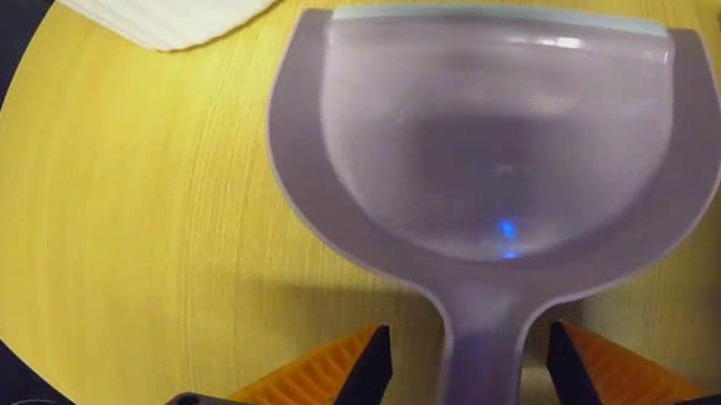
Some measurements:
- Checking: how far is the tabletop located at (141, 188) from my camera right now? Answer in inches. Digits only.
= 9.1
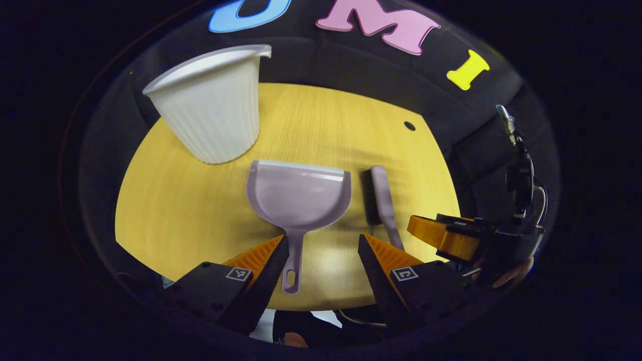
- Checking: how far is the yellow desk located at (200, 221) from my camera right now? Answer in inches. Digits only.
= 8.4
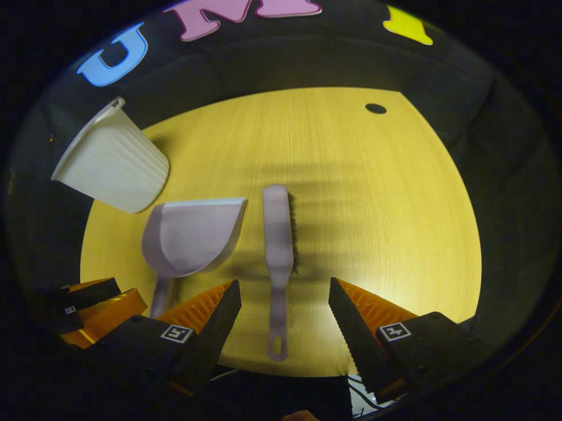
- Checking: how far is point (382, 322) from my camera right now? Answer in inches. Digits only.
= 3.0
